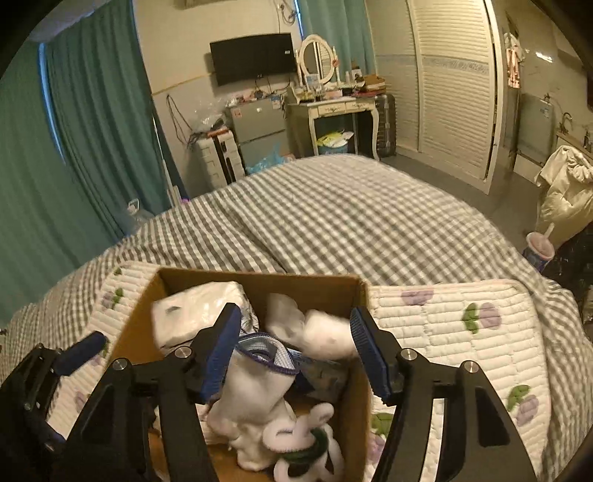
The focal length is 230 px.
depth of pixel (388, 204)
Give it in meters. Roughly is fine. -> around 0.39 m
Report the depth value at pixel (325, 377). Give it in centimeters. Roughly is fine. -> around 18 cm
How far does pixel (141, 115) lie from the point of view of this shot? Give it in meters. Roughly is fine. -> around 1.35 m
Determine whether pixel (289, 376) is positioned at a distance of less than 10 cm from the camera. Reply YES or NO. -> NO
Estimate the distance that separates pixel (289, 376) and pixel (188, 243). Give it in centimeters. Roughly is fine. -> around 34 cm
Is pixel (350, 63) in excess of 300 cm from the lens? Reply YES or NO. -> NO
